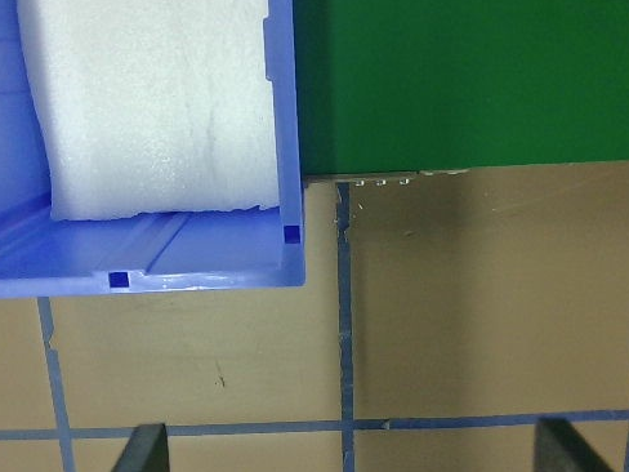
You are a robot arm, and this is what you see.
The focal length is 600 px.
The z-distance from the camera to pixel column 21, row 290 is 32.1 cm.
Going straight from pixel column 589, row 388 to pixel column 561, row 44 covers 29.2 cm.
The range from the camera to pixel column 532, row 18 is 35.2 cm.
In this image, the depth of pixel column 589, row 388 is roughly 50.2 cm.
